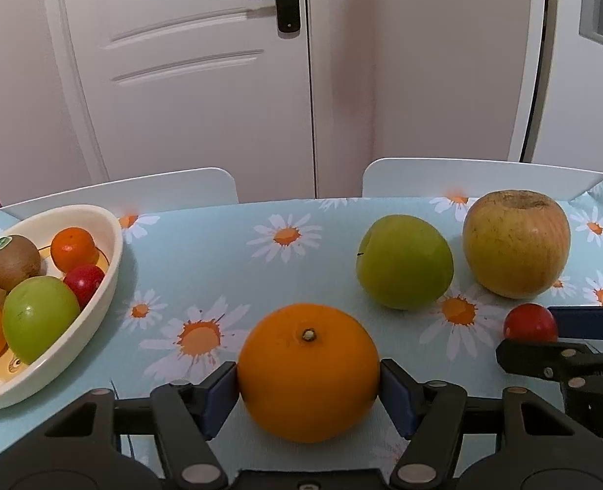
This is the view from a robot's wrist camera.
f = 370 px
Of the surface at (200,109) and the surface at (414,252), the camera is farther from the surface at (200,109).
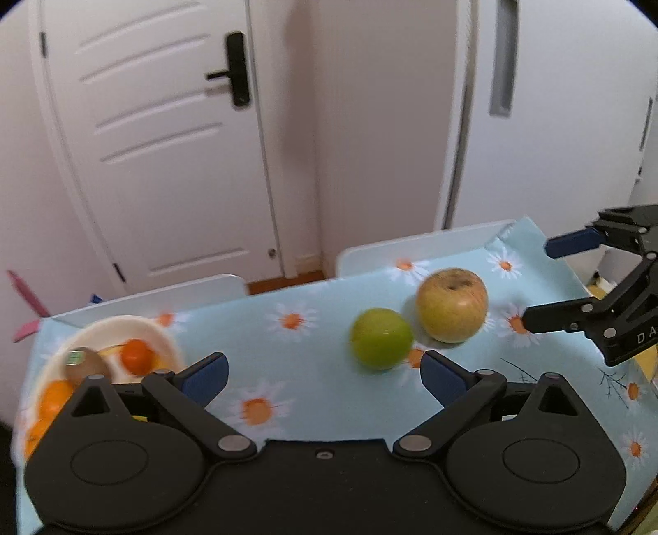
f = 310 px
Of the surface at (504,340) and the surface at (354,212), the camera is farther from the surface at (354,212).
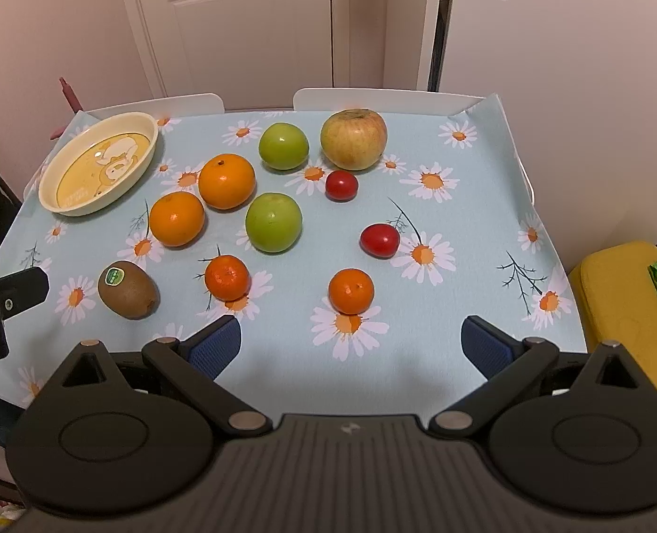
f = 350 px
Of the surface at (579,252) and the surface at (518,81), the camera is farther from the surface at (579,252).
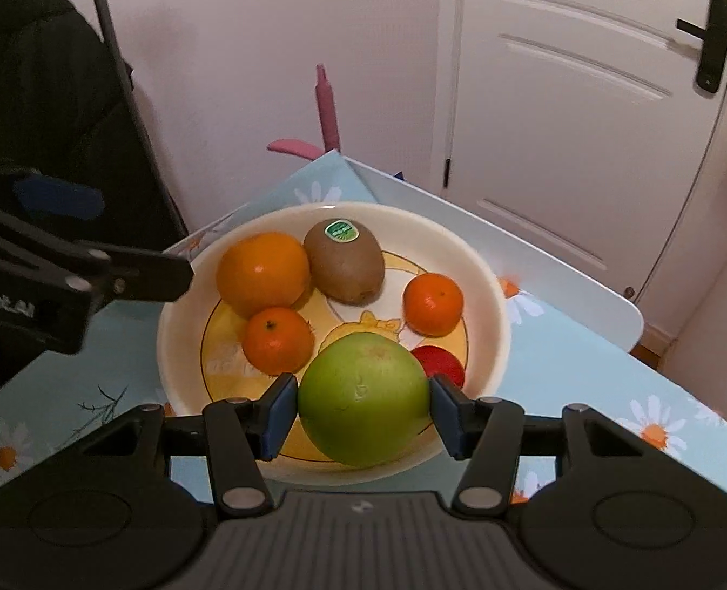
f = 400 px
Of the surface at (224,439) and the surface at (510,303), the camera is farther from the surface at (510,303).
